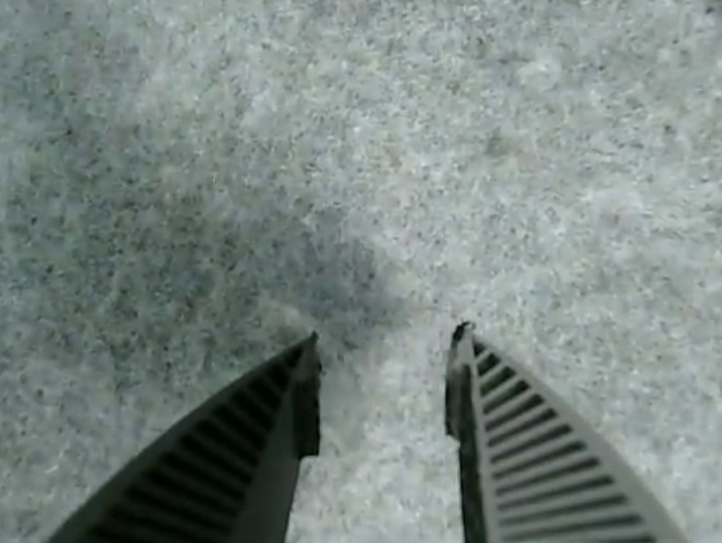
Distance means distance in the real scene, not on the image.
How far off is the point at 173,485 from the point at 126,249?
0.273ft

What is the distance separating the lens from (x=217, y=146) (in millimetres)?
162

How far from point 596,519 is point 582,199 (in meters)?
0.083

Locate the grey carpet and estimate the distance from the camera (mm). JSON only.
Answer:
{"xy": [168, 107], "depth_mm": 165}

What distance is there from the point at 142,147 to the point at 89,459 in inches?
2.77

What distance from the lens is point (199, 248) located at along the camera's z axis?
0.161 metres

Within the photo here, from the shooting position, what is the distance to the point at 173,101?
0.165 meters

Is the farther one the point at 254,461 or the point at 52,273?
the point at 52,273

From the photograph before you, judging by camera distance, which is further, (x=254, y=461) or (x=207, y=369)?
(x=207, y=369)

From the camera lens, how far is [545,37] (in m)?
0.154

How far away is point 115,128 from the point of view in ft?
0.547

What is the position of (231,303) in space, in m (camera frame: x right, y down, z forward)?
(-0.028, 0.007, 0.158)

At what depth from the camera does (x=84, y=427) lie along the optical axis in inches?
6.41

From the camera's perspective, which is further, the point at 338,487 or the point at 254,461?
the point at 338,487

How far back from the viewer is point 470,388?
110mm

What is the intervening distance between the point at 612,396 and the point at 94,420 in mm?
111

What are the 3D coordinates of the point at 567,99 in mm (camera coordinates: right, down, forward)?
(43, -36, 153)

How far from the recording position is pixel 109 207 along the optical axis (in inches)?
6.54
